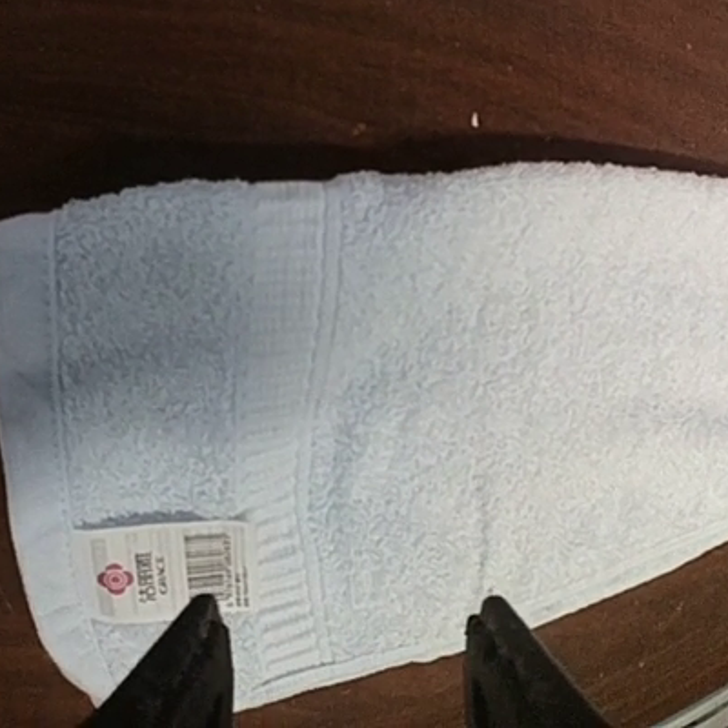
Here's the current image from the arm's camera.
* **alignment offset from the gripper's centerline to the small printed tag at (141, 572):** 5.6 cm to the left / 4.0 cm down
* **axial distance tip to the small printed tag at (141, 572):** 4.4 cm
